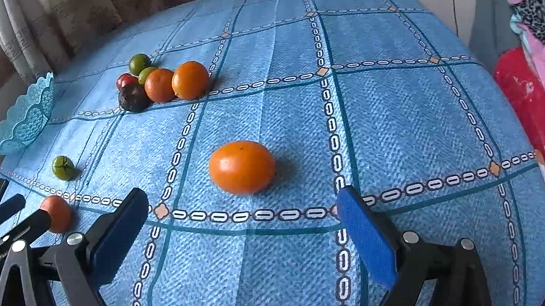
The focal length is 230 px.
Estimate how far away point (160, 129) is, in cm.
22.3
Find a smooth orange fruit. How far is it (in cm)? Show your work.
Position in the image: (242, 167)
Opposite edges: (208, 168), (276, 168)
Span in the image = 276 − 208 = 68 px
Real span ≈ 4.2 cm
Distance from the camera = focal length × real span / span in the image = 230 × 4.2 / 68 = 14.2 cm
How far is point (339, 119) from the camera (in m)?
0.163
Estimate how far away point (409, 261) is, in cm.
4.9
